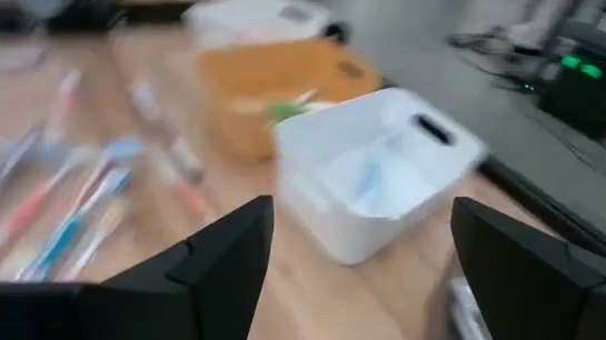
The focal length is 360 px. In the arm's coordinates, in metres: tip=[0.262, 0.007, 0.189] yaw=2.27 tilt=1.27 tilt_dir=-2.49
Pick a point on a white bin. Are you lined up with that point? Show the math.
White bin: at (375, 188)
Going straight down, the gripper lands: below the image
Gap right in the image ≈ 0.073 m
Gap up in the image ≈ 0.223 m
Image right, in the arm's axes = (cos(yaw), sin(yaw)) = (cos(2.27), sin(2.27)) = (-0.644, 0.765)
Image up, in the arm's axes = (-sin(yaw), cos(yaw)) = (-0.765, -0.644)
Move = gap right × image right + gap up × image up = 0.073 × (-0.644, 0.765) + 0.223 × (-0.765, -0.644) = (-0.218, -0.088) m
Target = tip + move = (0.262, 0.007) + (-0.218, -0.088) = (0.044, -0.081) m
Distance to move = √((-0.218)² + (-0.088)²) = 0.235 m
Lined up (within 0.02 m)? 0.235 ≥ 0.02, so no
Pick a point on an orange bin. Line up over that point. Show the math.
Orange bin: at (274, 88)
Going straight down, the gripper lands: below the image
Gap right in the image ≈ -0.064 m
Gap up in the image ≈ 0.392 m
Image right, in the arm's axes = (cos(yaw), sin(yaw)) = (cos(2.27), sin(2.27)) = (-0.644, 0.765)
Image up, in the arm's axes = (-sin(yaw), cos(yaw)) = (-0.765, -0.644)
Move = gap right × image right + gap up × image up = -0.064 × (-0.644, 0.765) + 0.392 × (-0.765, -0.644) = (-0.259, -0.301) m
Target = tip + move = (0.262, 0.007) + (-0.259, -0.301) = (0.003, -0.294) m
Distance to move = √((-0.259)² + (-0.301)²) = 0.397 m
Already lined up (within 0.02 m)? 0.397 ≥ 0.02, so no
